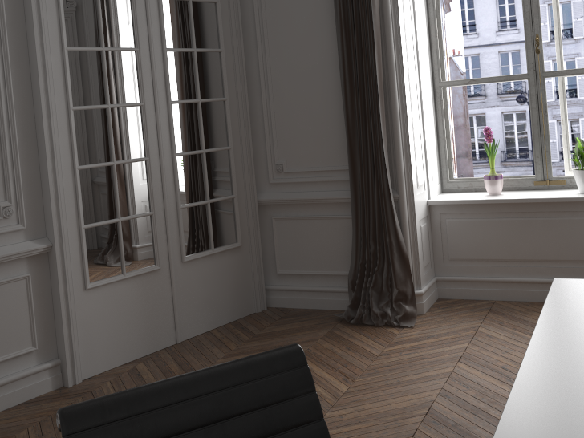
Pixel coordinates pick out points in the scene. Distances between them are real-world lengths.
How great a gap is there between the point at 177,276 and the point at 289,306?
0.94 meters

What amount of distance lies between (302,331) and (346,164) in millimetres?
1132

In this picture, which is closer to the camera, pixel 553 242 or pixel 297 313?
pixel 553 242

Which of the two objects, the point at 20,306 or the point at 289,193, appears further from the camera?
the point at 289,193

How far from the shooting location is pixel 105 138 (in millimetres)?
4096

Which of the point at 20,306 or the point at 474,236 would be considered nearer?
the point at 20,306

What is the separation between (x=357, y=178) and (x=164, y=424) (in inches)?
136

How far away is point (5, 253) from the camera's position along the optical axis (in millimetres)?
3696

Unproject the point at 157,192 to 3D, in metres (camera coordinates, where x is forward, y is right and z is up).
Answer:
(4.40, -0.83, 0.17)

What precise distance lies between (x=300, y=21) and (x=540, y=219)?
2.07 metres

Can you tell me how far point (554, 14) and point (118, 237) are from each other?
3.48m

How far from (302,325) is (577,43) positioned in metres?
4.61

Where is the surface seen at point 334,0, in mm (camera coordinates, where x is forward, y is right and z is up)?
(4525, 281, 1431)

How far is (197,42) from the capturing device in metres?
4.58

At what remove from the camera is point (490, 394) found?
340 cm

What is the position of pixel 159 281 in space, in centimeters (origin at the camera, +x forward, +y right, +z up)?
(444, -81, -38)

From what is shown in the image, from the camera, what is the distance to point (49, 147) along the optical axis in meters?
3.81

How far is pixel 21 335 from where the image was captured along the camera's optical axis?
12.6 ft

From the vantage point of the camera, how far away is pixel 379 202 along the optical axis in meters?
4.60

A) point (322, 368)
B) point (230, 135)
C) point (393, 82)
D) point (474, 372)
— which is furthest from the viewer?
point (230, 135)

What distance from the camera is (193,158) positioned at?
460 cm

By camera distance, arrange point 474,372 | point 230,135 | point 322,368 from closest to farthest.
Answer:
point 474,372
point 322,368
point 230,135

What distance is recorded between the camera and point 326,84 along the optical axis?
187 inches
